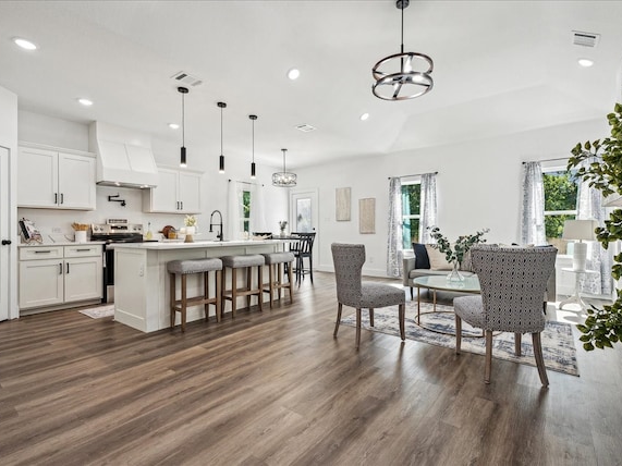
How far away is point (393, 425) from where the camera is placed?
1857mm

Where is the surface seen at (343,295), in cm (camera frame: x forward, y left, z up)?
(325, -34, -64)

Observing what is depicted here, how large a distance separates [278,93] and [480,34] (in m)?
2.67

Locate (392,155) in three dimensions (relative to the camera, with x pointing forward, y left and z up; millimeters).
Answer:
(7496, -1934, 1841)

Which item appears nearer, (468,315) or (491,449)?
(491,449)

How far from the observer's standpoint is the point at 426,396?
2.17 metres

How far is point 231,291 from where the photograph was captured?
428 cm

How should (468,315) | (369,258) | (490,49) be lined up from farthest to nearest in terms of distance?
(369,258) > (490,49) > (468,315)

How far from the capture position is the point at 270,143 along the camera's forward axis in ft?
22.6

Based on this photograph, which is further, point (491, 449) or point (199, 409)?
point (199, 409)

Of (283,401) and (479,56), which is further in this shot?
(479,56)

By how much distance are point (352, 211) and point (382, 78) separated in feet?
17.3

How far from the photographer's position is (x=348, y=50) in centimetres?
403

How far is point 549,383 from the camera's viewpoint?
234cm

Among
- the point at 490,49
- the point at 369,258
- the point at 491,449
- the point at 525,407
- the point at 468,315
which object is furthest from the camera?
the point at 369,258

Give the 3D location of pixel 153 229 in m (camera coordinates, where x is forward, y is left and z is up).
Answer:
(6.27, 3.09, 0.07)

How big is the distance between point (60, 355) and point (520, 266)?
3948 mm

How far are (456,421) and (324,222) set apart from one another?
700 cm

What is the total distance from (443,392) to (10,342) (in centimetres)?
413

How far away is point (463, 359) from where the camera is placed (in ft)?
9.11

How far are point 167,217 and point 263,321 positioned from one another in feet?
12.2

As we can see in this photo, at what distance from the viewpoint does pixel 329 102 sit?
17.1ft

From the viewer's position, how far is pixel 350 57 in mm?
4178
